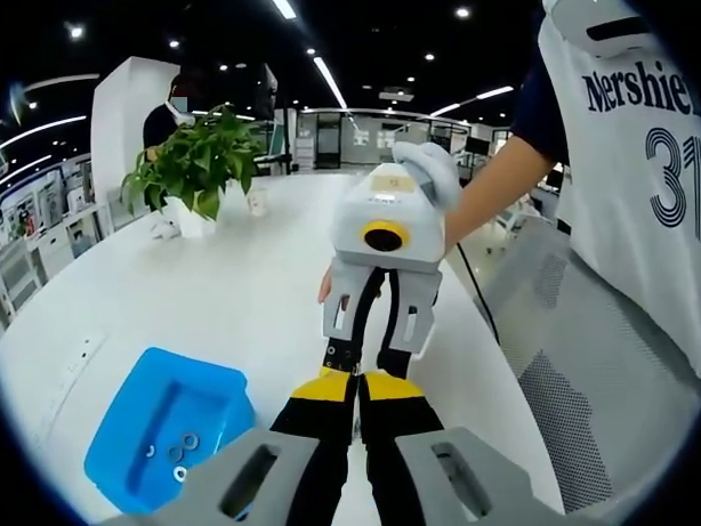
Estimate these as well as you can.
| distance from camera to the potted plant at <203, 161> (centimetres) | 39.6 |
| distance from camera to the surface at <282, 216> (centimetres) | 71.3 |
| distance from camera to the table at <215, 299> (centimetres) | 33.2 |
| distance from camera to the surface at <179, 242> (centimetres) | 53.1 |
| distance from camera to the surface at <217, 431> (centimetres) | 15.2 |
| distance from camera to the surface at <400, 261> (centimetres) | 16.3 |
